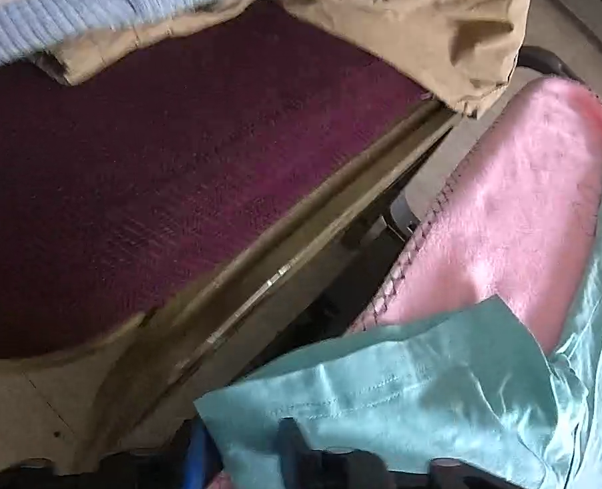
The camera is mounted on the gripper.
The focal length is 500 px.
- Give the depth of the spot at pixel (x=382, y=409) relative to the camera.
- About 15.9 cm
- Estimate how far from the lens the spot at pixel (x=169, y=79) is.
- About 15.0 cm
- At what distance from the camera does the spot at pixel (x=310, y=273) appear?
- About 20.4 cm
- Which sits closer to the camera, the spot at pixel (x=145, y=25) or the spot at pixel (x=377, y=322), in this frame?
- The spot at pixel (x=145, y=25)
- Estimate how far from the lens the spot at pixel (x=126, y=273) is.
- About 13.1 cm
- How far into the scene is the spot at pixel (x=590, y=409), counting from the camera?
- About 22.1 cm
